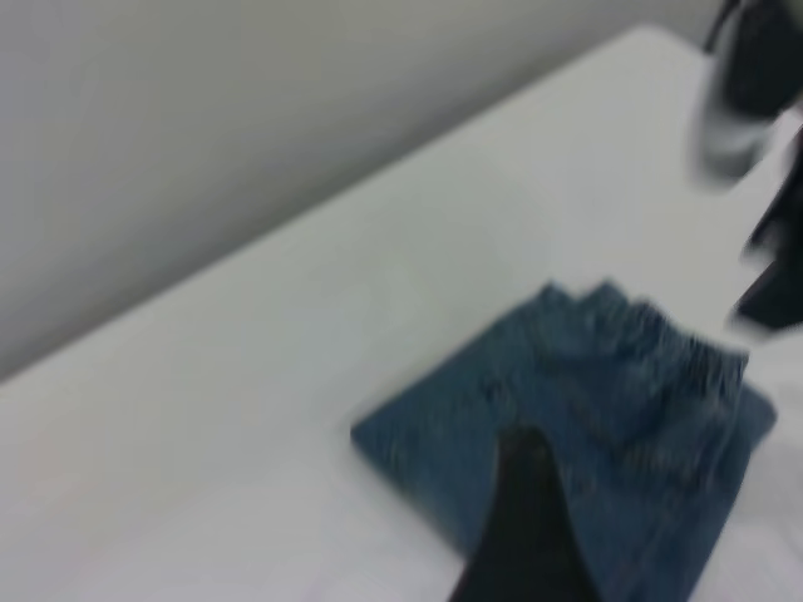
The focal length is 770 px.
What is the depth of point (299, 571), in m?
0.571
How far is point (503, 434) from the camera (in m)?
0.586
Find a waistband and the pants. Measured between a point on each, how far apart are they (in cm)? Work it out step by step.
Waistband: at (678, 345), depth ≈ 63.6 cm
Pants: at (627, 414), depth ≈ 60.6 cm
Gap across the image ≈ 7.3 cm
Depth gap = 63.6 - 60.6 = 3.0 cm
Straight-line distance = sqrt(gap across the image^2 + depth gap^2) = sqrt(7.3^2 + 3.0^2) = 7.9 cm
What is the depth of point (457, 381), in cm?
60.2
